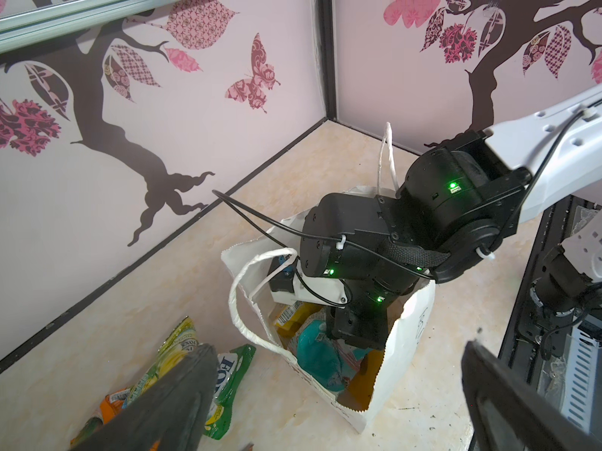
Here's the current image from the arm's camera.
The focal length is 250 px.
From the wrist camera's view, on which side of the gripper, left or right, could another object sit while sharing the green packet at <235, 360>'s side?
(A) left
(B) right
(A) left
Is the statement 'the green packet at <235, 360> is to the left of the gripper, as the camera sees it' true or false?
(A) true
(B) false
(A) true
